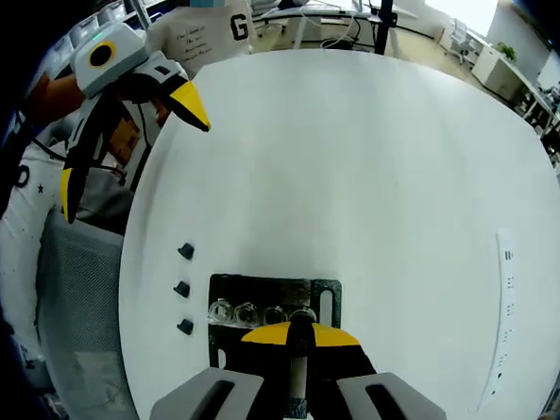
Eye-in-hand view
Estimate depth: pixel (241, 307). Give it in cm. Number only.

14.2

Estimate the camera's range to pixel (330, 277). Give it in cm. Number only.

18.8

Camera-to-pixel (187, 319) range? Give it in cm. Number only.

19.3

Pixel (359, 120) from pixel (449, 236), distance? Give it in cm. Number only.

20.3

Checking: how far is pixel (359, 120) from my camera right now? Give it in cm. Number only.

25.8

